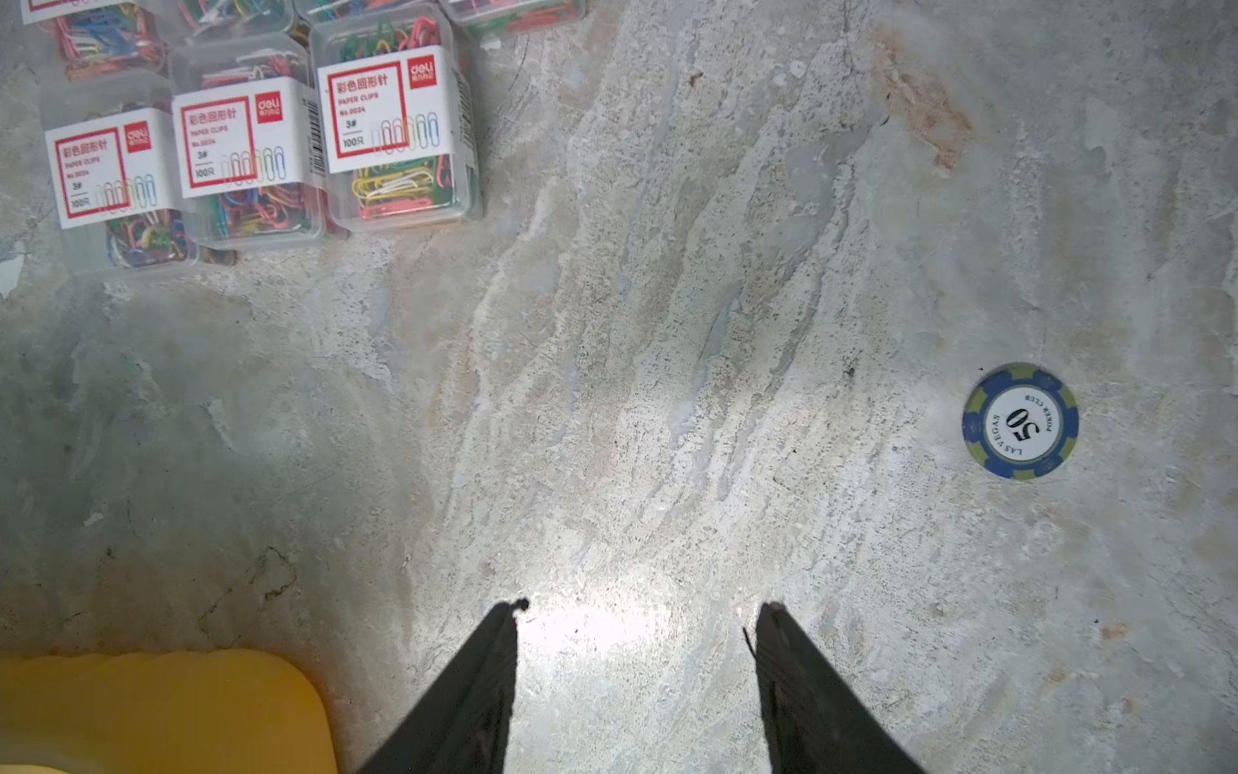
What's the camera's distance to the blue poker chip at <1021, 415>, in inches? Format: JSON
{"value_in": 6.6}
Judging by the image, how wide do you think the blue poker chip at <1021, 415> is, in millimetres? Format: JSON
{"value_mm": 42}
